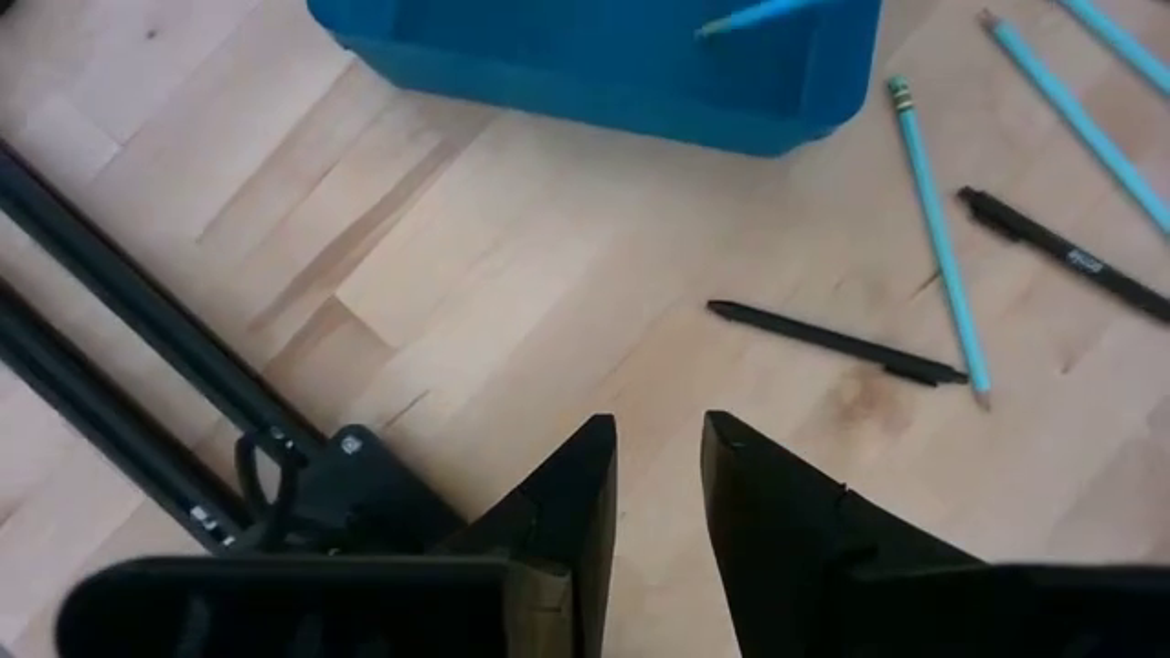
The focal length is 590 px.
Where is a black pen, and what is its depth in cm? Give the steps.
Pixel: (907, 366)
Opposite edges: (708, 307), (964, 383)
Size in the image = sqrt((964 - 708)^2 + (383 - 307)^2) = 267 px
Real size: about 14.6 cm
Depth = focal length * real size / size in the image = 590 * 14.6 / 267 = 32.3 cm
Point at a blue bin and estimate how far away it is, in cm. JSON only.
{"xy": [598, 63], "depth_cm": 32.8}
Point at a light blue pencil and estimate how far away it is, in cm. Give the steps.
Pixel: (900, 88)
Opposite edges: (896, 76), (988, 407)
Size in the image = sqrt((988 - 896)^2 + (407 - 76)^2) = 344 px
Real size: about 19.0 cm
Depth = focal length * real size / size in the image = 590 * 19.0 / 344 = 32.6 cm
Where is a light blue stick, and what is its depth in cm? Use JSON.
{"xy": [1119, 39], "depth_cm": 32.9}
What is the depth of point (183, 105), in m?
0.326
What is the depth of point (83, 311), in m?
0.321
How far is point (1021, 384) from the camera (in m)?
0.322
